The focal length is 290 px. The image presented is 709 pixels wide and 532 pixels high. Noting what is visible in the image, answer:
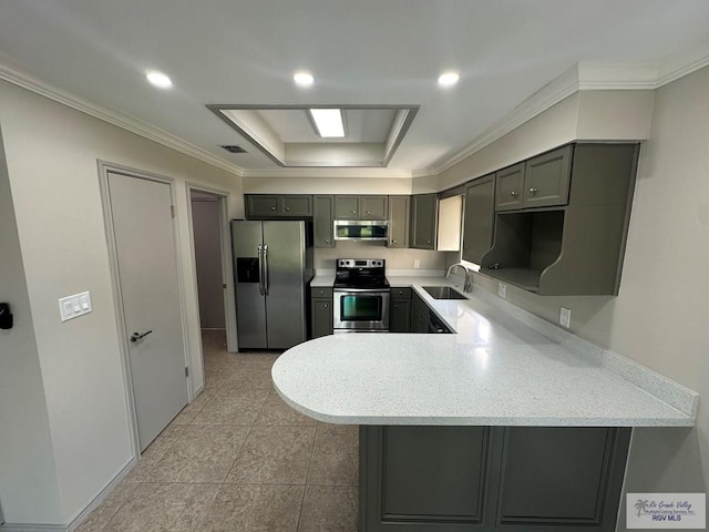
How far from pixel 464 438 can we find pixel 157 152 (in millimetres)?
2813

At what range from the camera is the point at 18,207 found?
1346 mm

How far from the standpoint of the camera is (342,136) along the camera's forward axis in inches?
128

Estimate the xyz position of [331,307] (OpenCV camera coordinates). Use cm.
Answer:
(-30, 54, 380)

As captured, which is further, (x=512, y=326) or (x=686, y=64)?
(x=512, y=326)

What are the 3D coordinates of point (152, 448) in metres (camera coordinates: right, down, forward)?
(-1.53, 1.38, 2.20)

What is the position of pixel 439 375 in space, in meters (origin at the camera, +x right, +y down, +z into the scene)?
(0.42, 0.54, 1.45)

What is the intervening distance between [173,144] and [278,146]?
117 cm

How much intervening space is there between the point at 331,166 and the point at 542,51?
8.46 ft

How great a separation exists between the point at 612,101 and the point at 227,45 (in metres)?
1.69

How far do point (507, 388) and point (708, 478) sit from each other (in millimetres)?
739

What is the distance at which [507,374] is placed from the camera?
4.83 feet

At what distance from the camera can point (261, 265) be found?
3.57 m

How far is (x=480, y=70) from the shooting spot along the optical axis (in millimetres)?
1335

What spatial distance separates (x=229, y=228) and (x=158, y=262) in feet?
4.32

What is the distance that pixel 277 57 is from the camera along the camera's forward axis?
1247mm

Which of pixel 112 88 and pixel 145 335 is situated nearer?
pixel 112 88

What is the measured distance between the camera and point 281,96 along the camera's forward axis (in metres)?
1.63

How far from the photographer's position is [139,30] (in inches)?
42.2

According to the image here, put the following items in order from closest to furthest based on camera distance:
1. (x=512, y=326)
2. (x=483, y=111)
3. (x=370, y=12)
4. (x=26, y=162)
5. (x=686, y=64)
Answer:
(x=370, y=12), (x=686, y=64), (x=26, y=162), (x=483, y=111), (x=512, y=326)

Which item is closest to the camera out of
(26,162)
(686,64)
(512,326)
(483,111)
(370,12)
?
(370,12)

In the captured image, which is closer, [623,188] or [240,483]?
[623,188]

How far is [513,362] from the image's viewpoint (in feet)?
5.22
